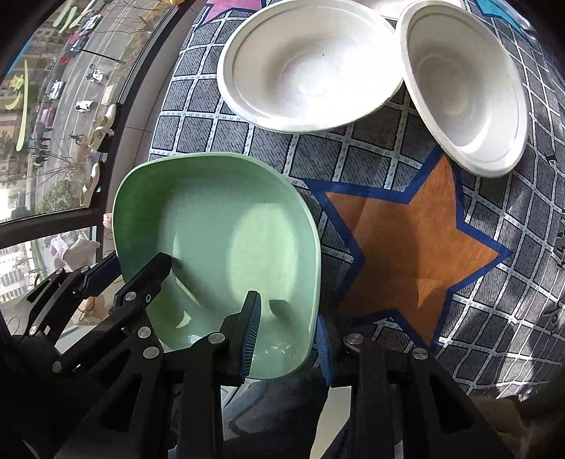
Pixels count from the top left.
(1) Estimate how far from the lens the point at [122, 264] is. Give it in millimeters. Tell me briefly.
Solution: The camera is 133 mm from the point at [122, 264].
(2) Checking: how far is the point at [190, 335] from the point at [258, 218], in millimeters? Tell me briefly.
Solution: Somewhere around 100 mm.
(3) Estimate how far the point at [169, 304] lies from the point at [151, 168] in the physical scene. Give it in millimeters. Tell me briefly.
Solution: About 97 mm, straight-line.
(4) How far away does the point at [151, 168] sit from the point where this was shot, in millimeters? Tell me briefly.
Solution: Around 112 mm.
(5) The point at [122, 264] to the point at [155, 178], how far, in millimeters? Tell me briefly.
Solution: Roughly 73 mm.
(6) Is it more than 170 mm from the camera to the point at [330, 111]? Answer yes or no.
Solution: No
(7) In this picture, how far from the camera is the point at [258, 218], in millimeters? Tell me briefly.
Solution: That's 121 mm.
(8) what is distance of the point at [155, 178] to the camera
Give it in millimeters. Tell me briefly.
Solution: It's roughly 119 mm from the lens.
